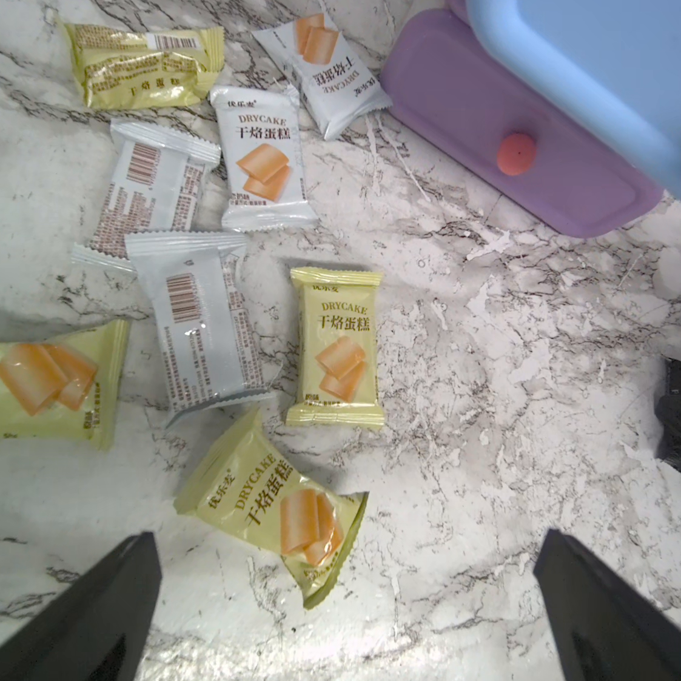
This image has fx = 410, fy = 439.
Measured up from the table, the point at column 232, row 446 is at 1.7 cm.
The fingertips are 11.7 cm off the table.
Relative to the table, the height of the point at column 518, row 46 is 14.4 cm.
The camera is 21.5 cm above the table.
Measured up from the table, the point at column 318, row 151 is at 0.0 cm.
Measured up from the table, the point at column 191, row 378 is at 1.6 cm.
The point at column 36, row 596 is 0.0 cm above the table.
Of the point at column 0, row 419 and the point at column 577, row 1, the point at column 0, row 419 is lower.
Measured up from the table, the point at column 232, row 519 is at 1.7 cm.
